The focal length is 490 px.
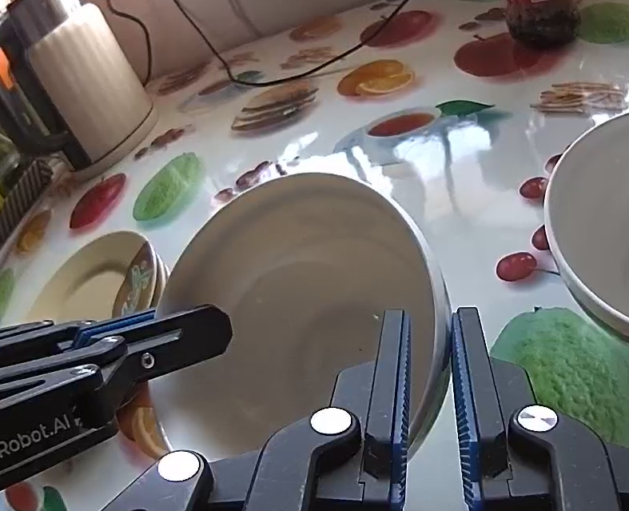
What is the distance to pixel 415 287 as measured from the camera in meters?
0.148

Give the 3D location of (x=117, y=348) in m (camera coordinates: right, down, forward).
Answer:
(-0.061, 0.029, 0.140)

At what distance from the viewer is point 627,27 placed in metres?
0.323

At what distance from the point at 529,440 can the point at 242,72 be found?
0.585m

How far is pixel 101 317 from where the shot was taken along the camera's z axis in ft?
1.068

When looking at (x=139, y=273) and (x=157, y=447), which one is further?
(x=139, y=273)

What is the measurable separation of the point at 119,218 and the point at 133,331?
0.333 m

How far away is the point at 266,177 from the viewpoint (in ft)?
1.280

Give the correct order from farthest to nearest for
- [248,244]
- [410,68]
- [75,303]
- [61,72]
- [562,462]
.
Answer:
[61,72]
[410,68]
[75,303]
[248,244]
[562,462]

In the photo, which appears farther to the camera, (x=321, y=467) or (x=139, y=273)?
(x=139, y=273)

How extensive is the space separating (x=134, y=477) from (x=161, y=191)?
0.904 feet

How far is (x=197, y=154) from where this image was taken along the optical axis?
1.535 feet

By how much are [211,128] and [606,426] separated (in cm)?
45.2

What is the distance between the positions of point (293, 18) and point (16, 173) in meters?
0.474

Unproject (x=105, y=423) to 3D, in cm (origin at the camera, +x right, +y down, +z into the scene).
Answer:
(-5.4, 4.3, 11.1)

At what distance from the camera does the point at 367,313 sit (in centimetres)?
16.2

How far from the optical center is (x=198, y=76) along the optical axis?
64.2cm

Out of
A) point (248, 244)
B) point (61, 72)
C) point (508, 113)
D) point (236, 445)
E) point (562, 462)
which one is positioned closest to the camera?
point (562, 462)

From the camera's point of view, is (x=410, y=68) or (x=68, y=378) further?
(x=410, y=68)

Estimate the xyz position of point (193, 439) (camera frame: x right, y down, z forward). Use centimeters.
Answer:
(-4.4, 6.4, 16.0)

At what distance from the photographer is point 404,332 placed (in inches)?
4.38

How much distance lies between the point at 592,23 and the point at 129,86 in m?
0.518

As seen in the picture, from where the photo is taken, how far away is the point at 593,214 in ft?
0.551
